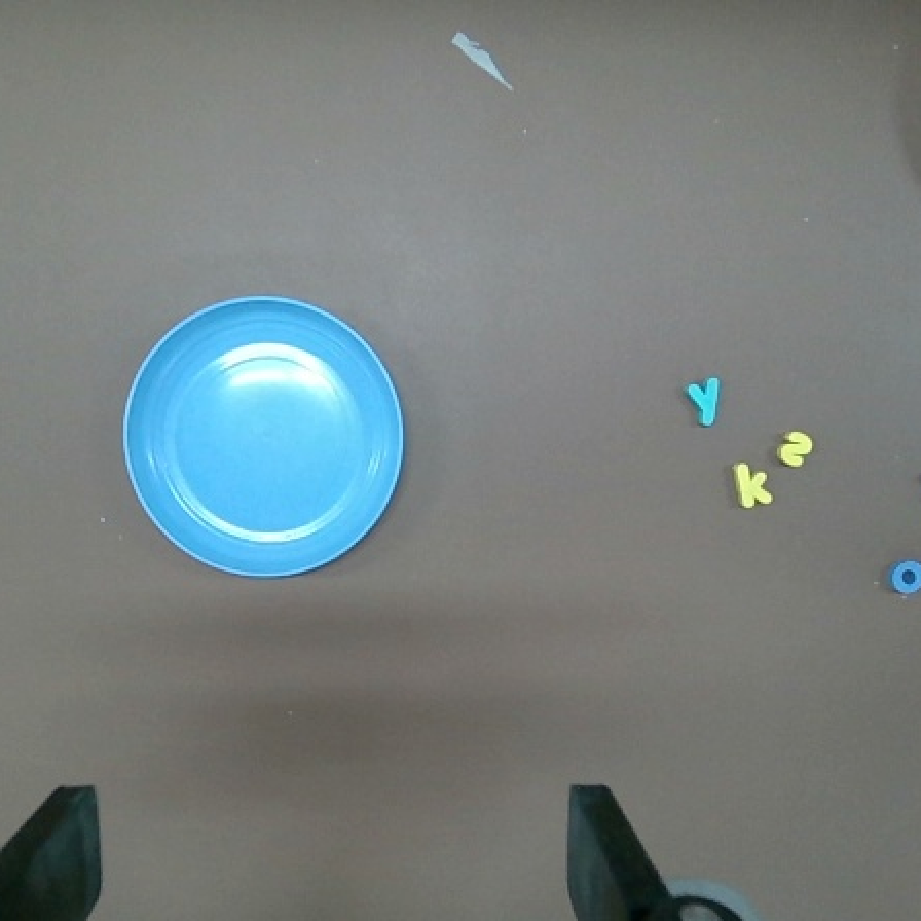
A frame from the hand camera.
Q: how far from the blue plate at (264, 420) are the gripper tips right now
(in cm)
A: 43.9
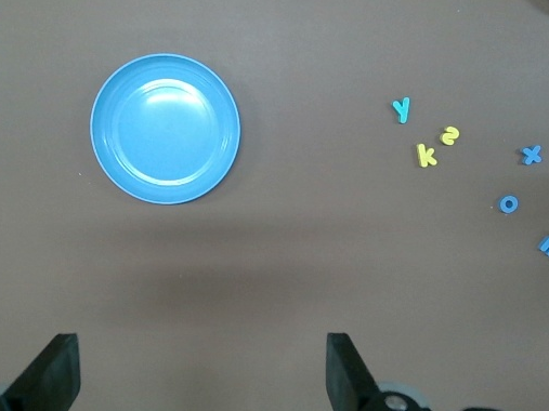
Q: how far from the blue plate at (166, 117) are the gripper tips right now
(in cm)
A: 43.9
